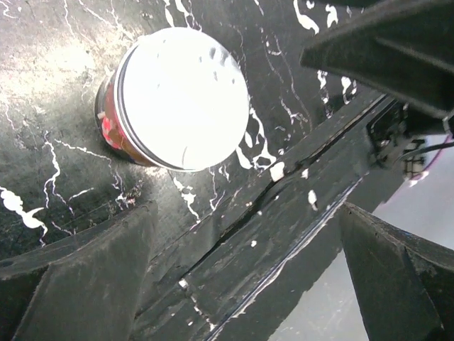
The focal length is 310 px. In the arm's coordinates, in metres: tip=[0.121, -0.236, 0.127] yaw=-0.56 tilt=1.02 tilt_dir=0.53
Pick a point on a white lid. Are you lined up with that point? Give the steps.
White lid: pixel (185, 95)
Going straight down, the gripper lands at: (160, 193)
Offset right in the image ≈ -0.011 m (measured parallel to the ground, though from here the point appears right of the landing spot)
Offset up in the image ≈ 0.063 m
Image right, in the arm's axes = (cos(yaw), sin(yaw)) = (cos(-0.56), sin(-0.56)) = (0.847, -0.531)
Image up, in the arm's axes = (-sin(yaw), cos(yaw)) = (0.531, 0.847)
Move = offset right × image right + offset up × image up = -0.011 × (0.847, -0.531) + 0.063 × (0.531, 0.847) = (0.024, 0.059) m
Goal = tip + move = (0.121, -0.236) + (0.024, 0.059) = (0.145, -0.177) m
Length of the move = √(0.024² + 0.059²) = 0.064 m
Lined up (within 0.02 m)? 0.064 ≥ 0.02, so no
